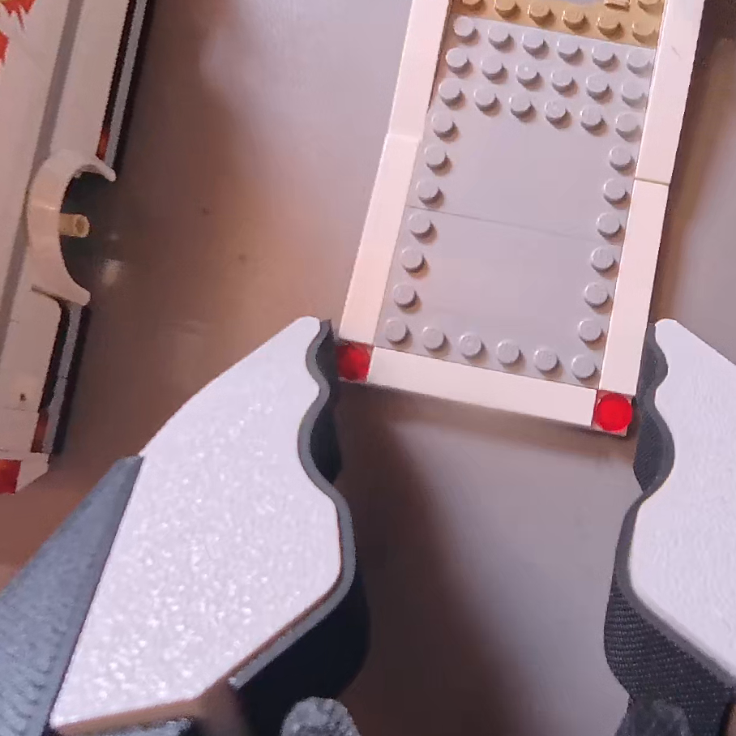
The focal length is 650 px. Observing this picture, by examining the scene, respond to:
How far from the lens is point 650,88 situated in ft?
0.46

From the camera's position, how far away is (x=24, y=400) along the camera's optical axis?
0.14 metres

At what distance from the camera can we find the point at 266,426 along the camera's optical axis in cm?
10.0

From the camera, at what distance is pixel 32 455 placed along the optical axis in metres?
0.15

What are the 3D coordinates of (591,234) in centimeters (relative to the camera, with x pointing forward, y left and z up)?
(13.7, -5.1, 2.9)

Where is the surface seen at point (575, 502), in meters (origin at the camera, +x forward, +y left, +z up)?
(0.133, -0.046, -0.029)

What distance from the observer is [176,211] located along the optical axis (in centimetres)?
16.1

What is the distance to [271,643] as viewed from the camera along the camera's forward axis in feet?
0.23

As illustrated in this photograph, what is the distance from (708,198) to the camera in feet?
0.46

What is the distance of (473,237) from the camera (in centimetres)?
14.2

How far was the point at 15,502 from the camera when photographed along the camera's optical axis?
0.509ft
